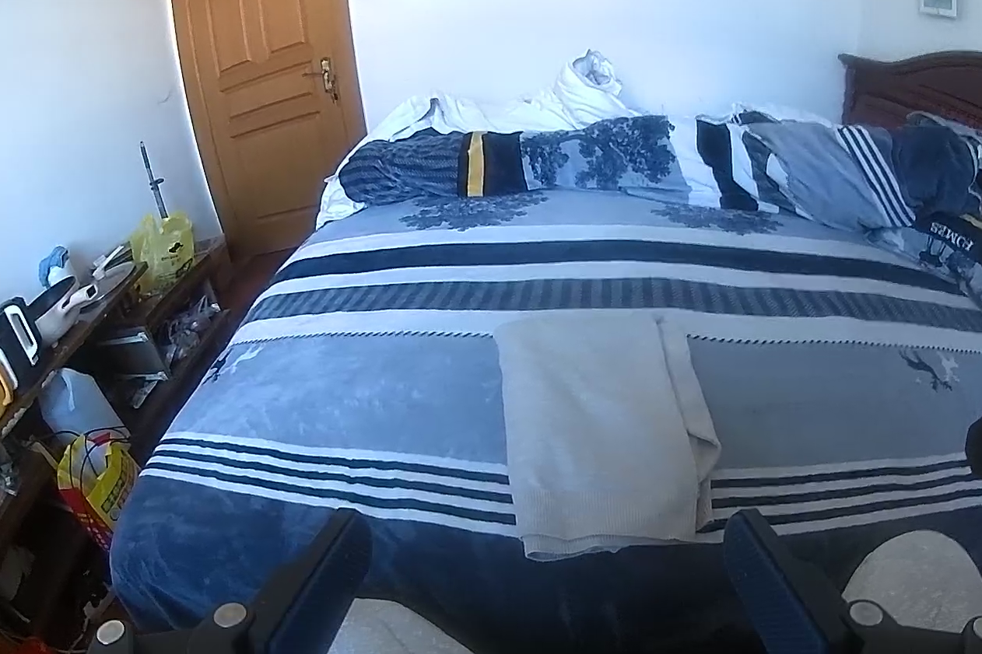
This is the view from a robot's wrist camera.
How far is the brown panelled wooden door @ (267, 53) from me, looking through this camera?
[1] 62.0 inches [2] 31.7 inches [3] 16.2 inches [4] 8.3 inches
1
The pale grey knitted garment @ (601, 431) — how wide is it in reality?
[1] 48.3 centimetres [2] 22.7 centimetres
2
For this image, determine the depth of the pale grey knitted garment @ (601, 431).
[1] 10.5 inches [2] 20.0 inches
2
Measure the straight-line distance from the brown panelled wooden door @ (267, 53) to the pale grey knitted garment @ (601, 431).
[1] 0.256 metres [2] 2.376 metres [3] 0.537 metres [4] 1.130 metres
2
